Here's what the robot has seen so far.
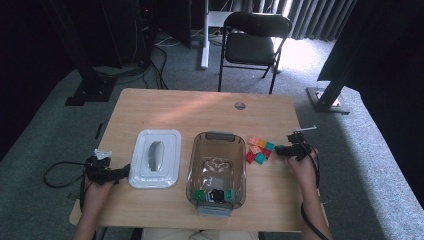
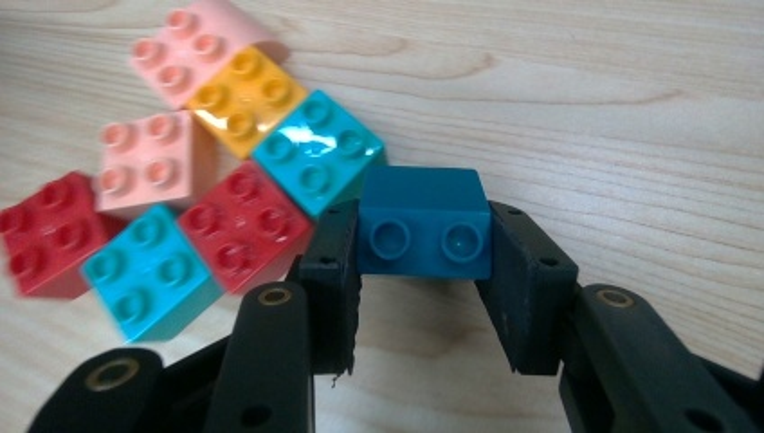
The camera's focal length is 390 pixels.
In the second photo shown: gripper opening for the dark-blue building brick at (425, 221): 3.0 centimeters
